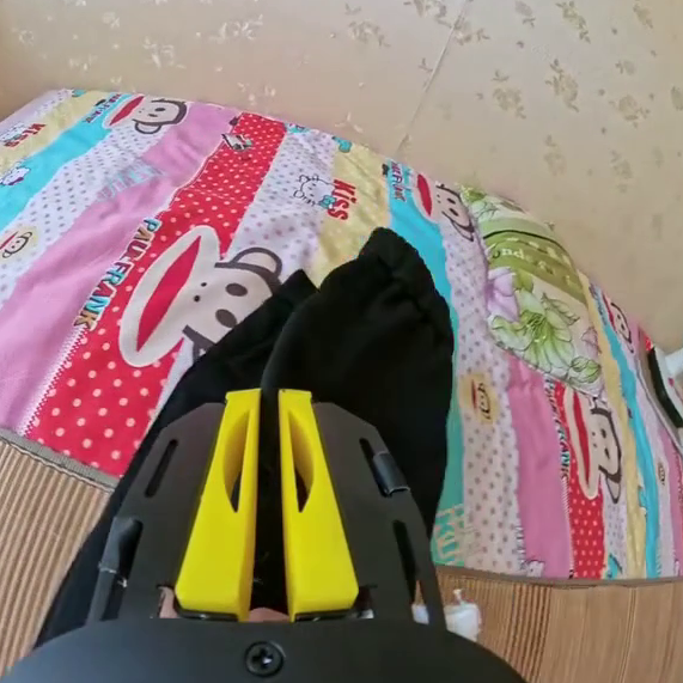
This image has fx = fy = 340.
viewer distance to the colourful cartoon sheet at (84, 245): 40 centimetres.
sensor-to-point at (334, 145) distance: 82 centimetres.
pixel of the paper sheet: Not in view.
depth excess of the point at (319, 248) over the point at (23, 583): 40 centimetres.
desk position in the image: Can't see any desk.
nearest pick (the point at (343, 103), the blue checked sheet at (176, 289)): No blue checked sheet visible.
